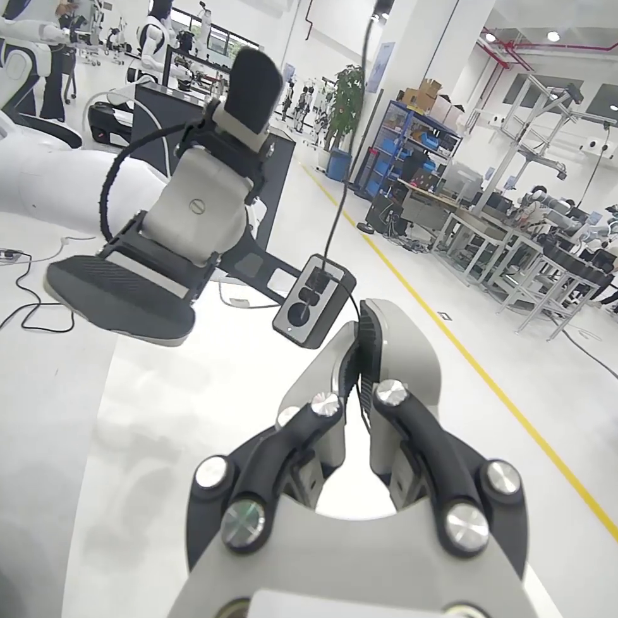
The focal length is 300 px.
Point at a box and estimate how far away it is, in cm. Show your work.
Position in the image: (412, 96)
Edges: (404, 93), (432, 107)
Size in the image = √((432 - 404)² + (107 - 93)²) = 31 px
True size ≈ 47.8 cm
Depth = focal length · true size / size in the image = 300 · 47.8 / 31 = 462.6 cm
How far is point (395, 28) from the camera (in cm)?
419.7
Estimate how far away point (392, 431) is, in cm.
8.5
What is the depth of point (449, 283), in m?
3.956
